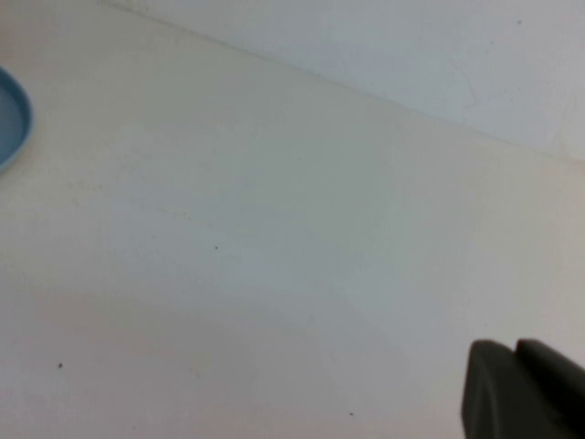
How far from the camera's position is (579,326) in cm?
39.5

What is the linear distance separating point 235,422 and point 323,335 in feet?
0.250

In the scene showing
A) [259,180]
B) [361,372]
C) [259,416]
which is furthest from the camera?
[259,180]

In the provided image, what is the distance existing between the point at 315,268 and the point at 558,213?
28.0 centimetres

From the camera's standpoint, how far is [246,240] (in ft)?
1.115

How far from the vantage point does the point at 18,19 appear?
435 millimetres

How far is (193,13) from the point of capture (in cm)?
51.3

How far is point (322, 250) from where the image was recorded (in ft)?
1.173

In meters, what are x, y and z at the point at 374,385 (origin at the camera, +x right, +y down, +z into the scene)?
(0.044, 0.081, 0.293)

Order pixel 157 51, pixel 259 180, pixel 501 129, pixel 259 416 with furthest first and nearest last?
pixel 501 129 > pixel 157 51 > pixel 259 180 > pixel 259 416

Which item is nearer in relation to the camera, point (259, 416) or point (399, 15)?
point (259, 416)

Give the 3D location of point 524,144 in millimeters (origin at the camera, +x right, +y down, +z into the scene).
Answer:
(237, -89, 568)

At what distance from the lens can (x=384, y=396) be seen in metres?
0.290

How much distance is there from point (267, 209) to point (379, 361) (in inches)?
4.90

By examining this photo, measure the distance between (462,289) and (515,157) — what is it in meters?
0.237

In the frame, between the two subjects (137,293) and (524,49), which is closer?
(137,293)

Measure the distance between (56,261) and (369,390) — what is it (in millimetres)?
173

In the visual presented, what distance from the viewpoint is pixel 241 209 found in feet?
1.179

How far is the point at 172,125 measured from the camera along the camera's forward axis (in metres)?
0.402

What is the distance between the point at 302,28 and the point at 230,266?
0.942 ft

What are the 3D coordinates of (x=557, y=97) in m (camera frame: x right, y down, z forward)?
(0.255, -0.128, 0.536)

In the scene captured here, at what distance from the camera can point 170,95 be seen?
0.431m

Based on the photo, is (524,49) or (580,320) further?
(524,49)
